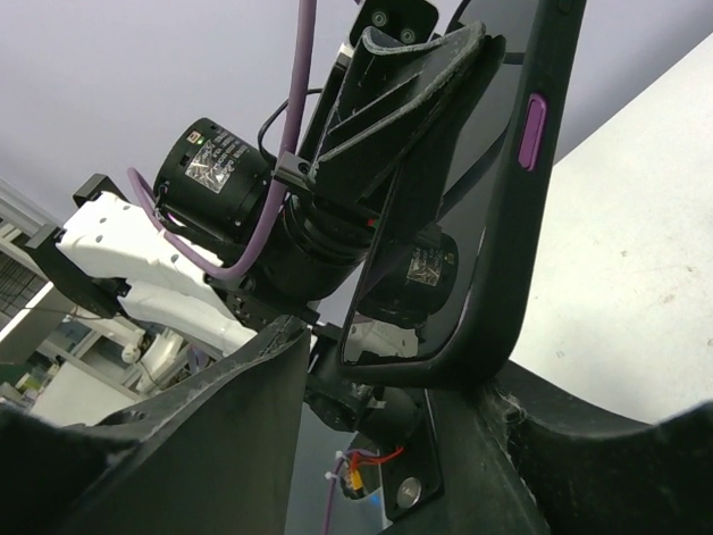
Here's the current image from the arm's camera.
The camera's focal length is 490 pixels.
farthest of point (11,132) and point (236,207)	Point (11,132).
Euclidean point (11,132)–point (236,207)	57 cm.
estimated depth of point (346,421)	48 cm.
range to point (429,24)	27 cm.
point (662,464) distance from viewpoint	4 cm.
distant one of point (193,170), point (514,437)	Point (193,170).
true distance point (346,421) to point (193,170)	30 cm.
